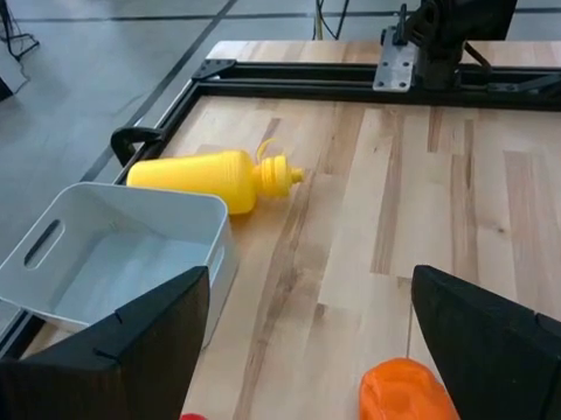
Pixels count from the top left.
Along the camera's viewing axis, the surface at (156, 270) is 0.411 meters out.
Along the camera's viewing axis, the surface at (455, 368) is 0.086 meters out.
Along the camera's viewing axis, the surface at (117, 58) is 2.790 meters out.
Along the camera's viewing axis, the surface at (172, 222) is 0.407 meters out.
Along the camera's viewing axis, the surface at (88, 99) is 2.467 meters out.
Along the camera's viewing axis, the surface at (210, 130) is 0.562 meters out.
